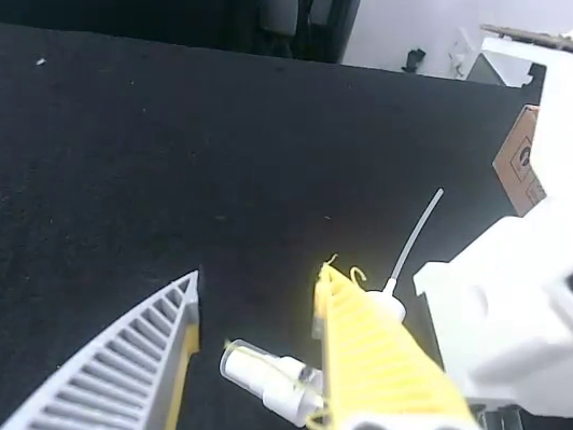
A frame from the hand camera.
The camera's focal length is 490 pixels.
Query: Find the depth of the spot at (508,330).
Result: 114 mm
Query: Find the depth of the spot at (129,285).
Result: 264 mm
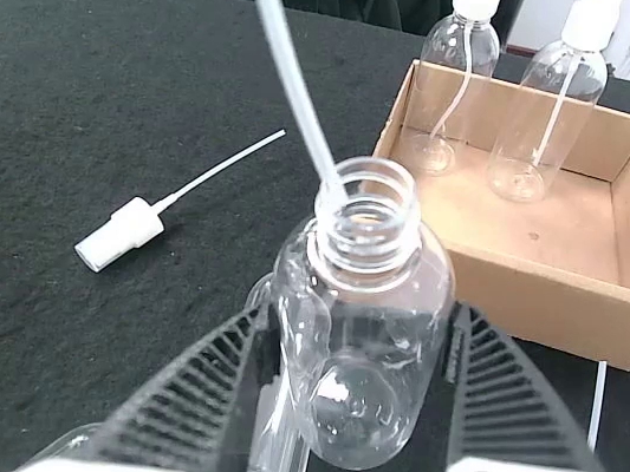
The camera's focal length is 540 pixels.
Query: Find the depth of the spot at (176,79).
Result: 366 mm
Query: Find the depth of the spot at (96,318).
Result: 255 mm
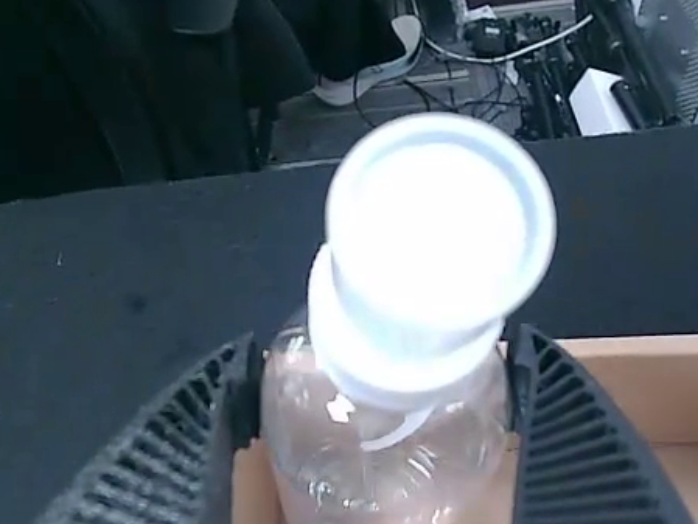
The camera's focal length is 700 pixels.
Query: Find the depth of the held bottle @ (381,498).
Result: 122 mm
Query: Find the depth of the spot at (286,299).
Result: 275 mm
